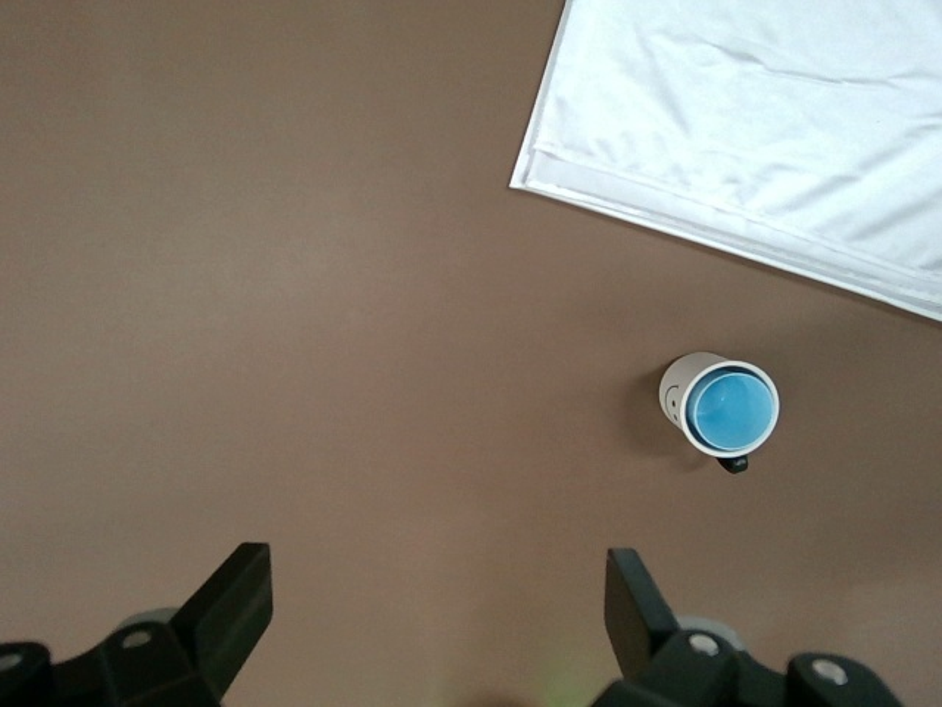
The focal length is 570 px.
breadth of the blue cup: 8cm
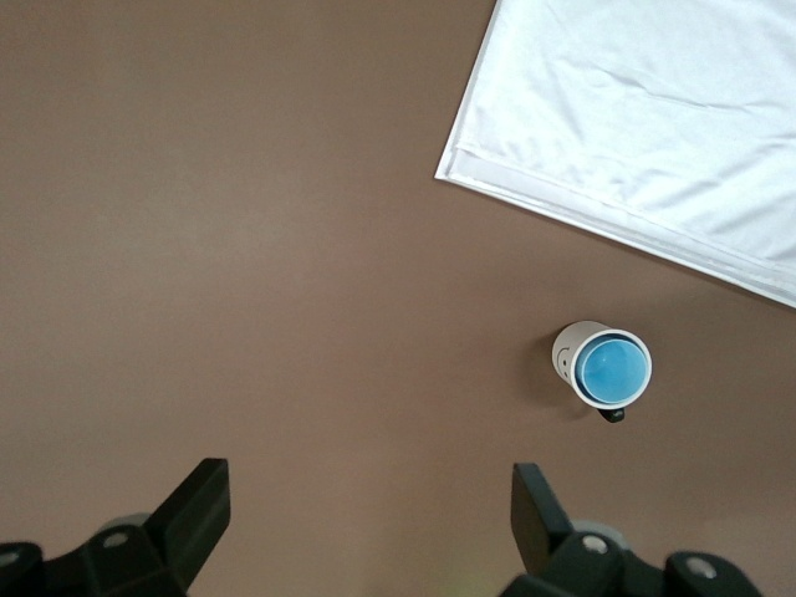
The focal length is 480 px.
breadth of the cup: 12cm
